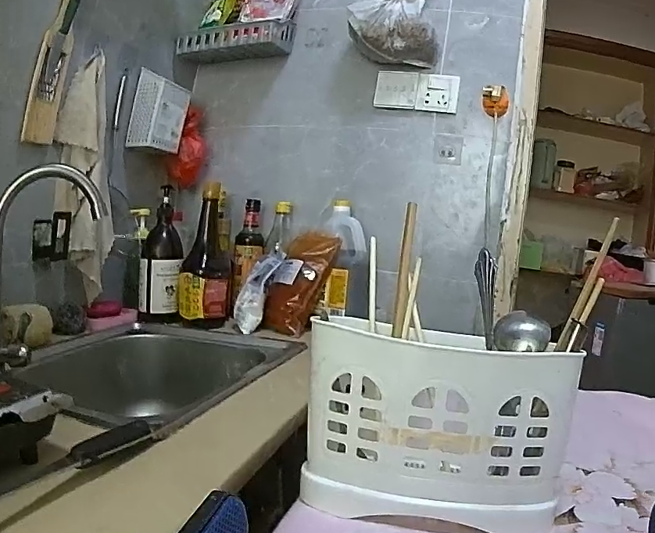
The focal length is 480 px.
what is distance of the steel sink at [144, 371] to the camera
32 inches.
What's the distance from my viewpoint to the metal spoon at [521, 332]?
13 inches.
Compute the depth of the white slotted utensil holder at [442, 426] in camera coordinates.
11 inches.
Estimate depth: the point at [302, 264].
35 inches.
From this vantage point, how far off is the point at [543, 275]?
81 inches.
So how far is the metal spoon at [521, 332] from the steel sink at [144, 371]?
27 inches.
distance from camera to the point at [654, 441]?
16 inches.
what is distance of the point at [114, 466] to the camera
13 inches.
